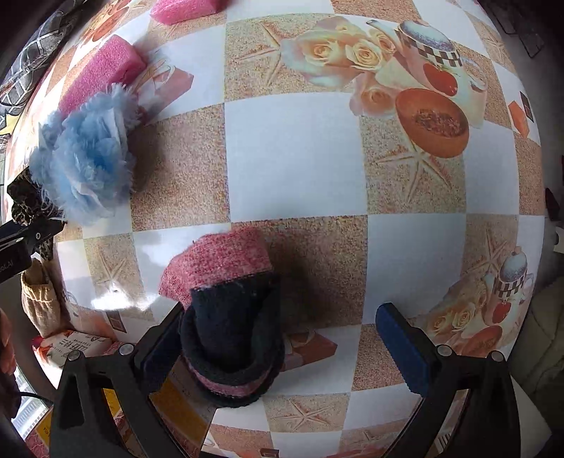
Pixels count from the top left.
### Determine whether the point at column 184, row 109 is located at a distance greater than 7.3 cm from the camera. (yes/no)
Yes

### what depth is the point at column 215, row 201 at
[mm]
101 mm

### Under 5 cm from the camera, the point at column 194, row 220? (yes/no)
No

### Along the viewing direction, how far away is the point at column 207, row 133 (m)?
0.094 m

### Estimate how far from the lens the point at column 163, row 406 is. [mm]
87 mm

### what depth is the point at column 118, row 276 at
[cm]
11.6 cm

